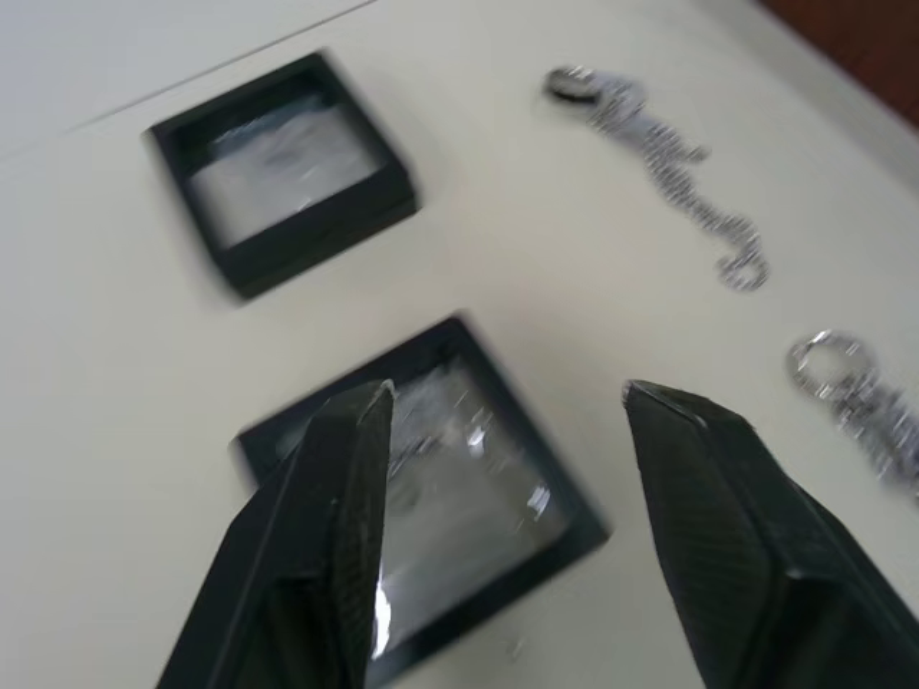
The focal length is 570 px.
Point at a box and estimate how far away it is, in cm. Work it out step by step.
Pixel: (285, 172)
Edges: (192, 217), (373, 124)
Span in the image = sqrt((373 - 192)^2 + (217 - 124)^2) = 203 px
Actual span: about 7.1 cm
Distance = focal length * actual span / span in the image = 570 * 7.1 / 203 = 19.9 cm
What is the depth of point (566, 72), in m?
0.221
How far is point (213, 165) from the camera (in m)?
0.222
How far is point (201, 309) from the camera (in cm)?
19.4
